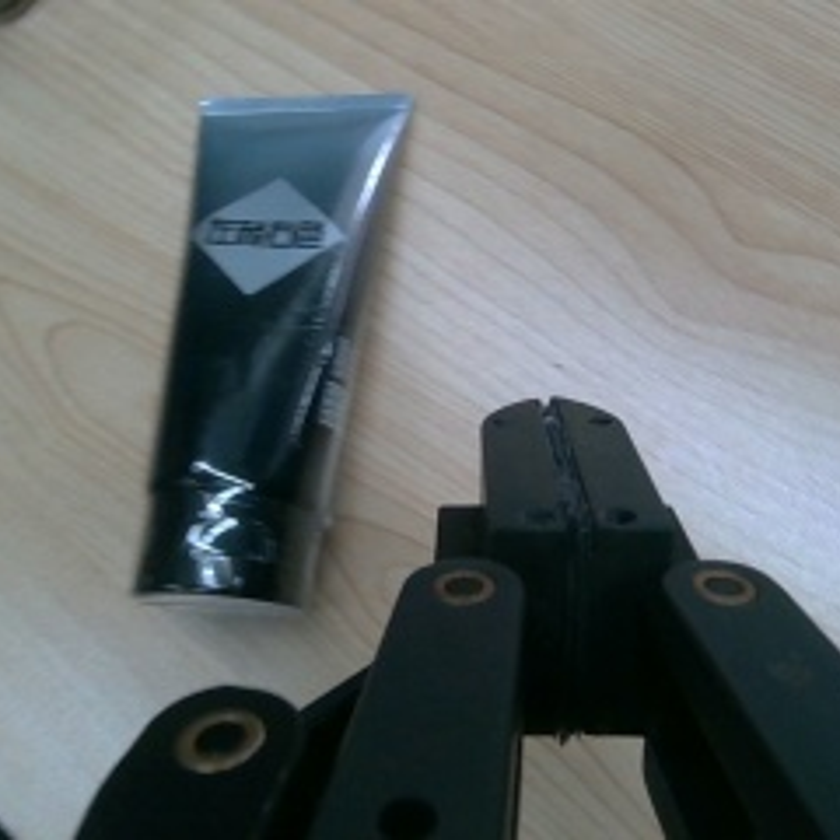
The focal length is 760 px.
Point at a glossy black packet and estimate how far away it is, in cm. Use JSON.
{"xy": [295, 162], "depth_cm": 20.3}
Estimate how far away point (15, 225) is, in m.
0.226
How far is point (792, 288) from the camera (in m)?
0.191
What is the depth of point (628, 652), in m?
0.078
